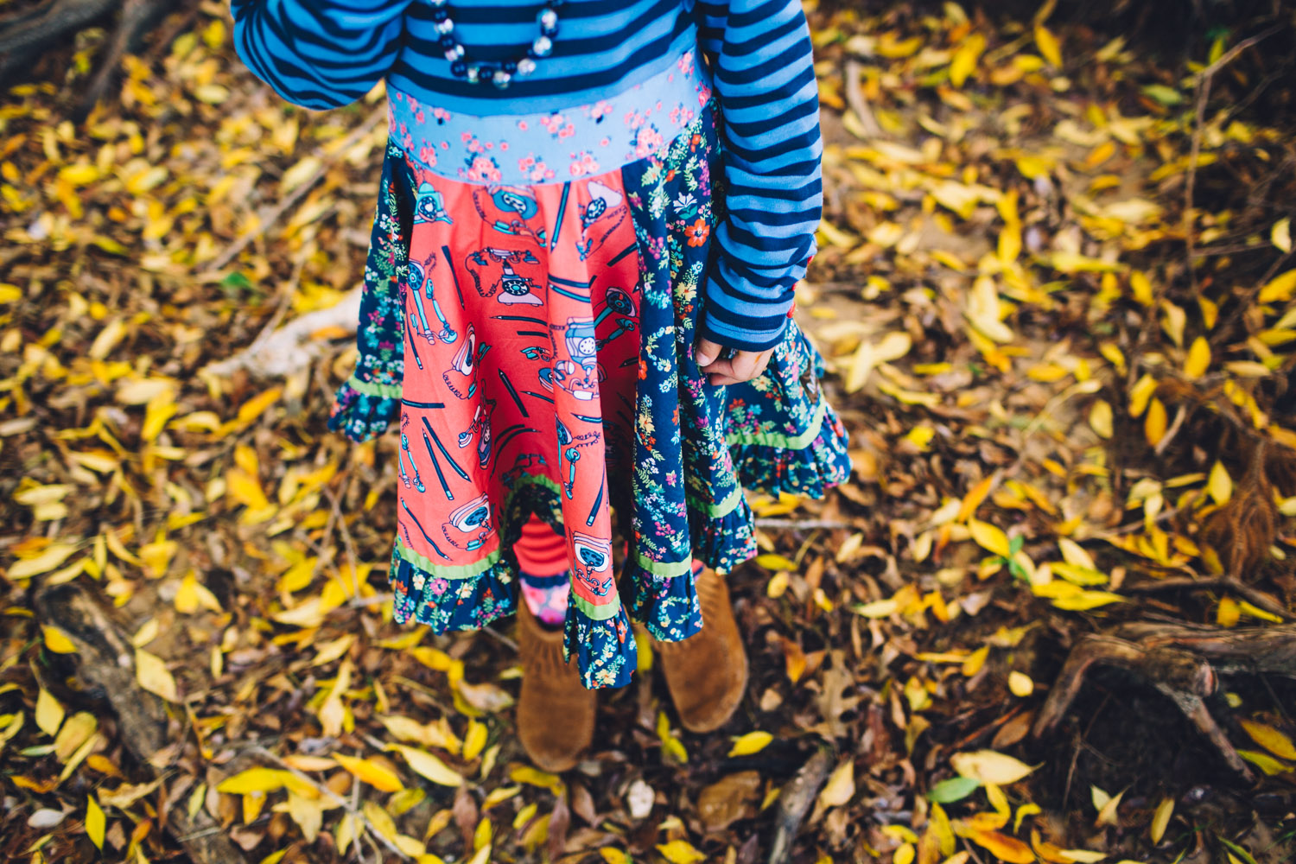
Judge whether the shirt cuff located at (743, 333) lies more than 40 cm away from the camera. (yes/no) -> yes
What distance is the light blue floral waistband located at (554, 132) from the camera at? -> 51.9 cm
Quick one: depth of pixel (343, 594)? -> 101.3 cm
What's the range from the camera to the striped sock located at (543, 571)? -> 86.6 cm
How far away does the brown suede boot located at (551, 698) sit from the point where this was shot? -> 88.8 cm
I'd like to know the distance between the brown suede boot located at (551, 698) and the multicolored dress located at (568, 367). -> 45.7 cm
